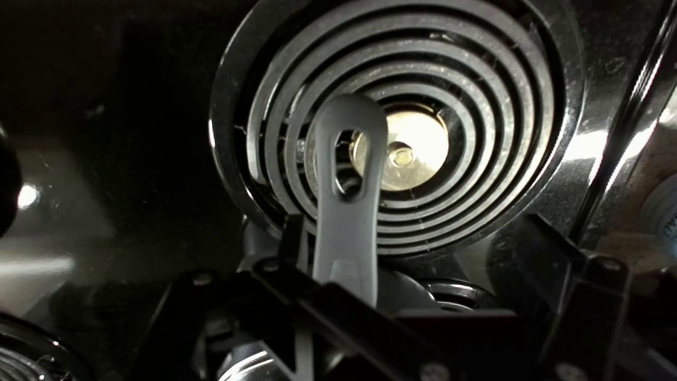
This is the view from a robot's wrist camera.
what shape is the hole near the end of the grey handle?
elongated oval slot

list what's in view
A black stovetop with coil burners, a grey handle with a slot in it, and dark gripper parts along the bottom.

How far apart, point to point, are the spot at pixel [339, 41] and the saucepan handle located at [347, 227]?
Approximately 0.097 meters.

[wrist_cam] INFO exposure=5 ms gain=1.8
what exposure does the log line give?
5 ms

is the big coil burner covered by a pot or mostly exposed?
mostly exposed

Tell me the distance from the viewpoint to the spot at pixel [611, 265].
It's roughly 0.116 meters from the lens.

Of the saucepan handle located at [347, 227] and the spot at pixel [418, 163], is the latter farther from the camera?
Yes.

